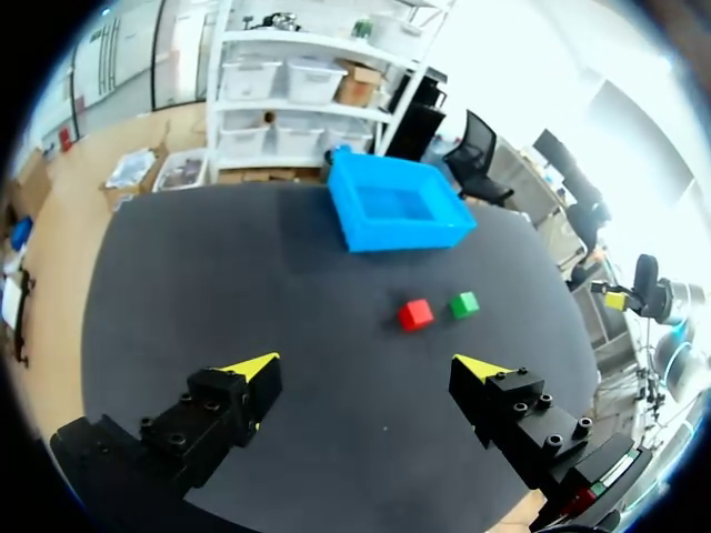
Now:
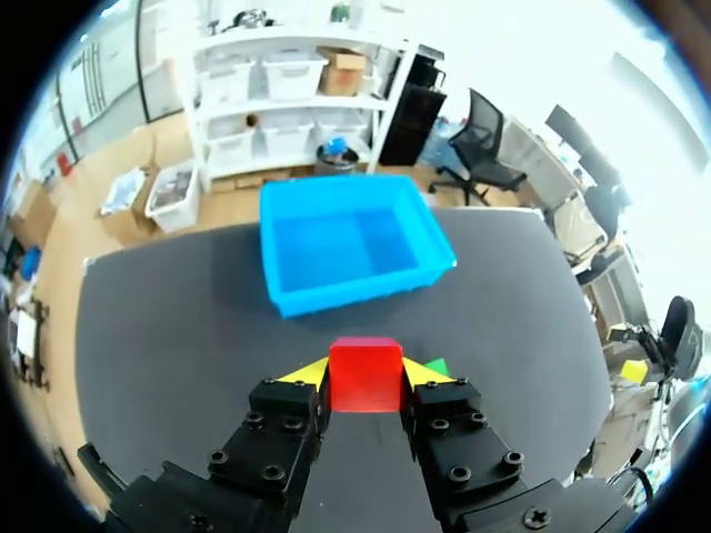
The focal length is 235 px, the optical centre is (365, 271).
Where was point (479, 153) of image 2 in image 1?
[471, 170]
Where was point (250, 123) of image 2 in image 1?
[267, 120]
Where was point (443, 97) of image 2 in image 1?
[442, 116]
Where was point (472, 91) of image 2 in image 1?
[469, 112]
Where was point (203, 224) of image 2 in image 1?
hidden
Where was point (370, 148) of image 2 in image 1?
hidden
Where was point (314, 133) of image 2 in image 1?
[322, 138]
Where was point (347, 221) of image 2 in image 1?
[387, 195]
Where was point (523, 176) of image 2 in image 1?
[511, 192]
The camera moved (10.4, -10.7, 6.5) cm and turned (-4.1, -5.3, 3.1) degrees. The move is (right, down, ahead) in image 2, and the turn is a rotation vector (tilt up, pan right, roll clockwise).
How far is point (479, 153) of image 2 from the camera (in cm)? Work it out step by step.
Match in image 1: (471, 170)
Lens distortion: too large to triangulate
Depth ≈ 124.3 cm
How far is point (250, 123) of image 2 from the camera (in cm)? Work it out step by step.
Match in image 1: (267, 120)
Lens distortion: too large to triangulate
Depth ≈ 93.3 cm
